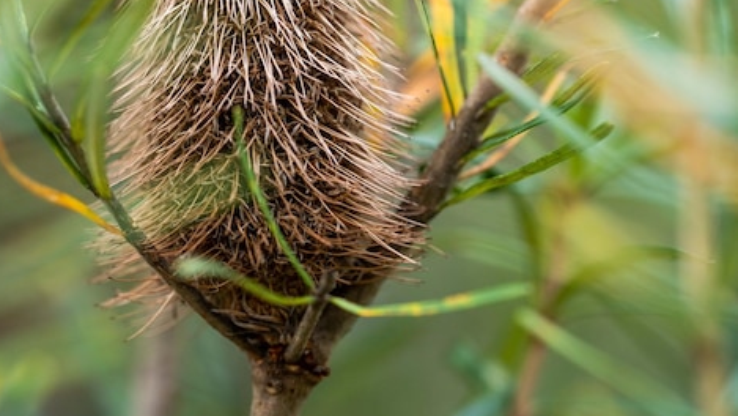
The range from the camera to the seed cone at (x=290, y=89) is 36 cm.
The thin twig at (x=310, y=319) lies at roughly 34 cm from the camera.
The distance separating the brown branch at (x=137, y=237) and the point at (x=265, y=229) is roughly 3 cm.
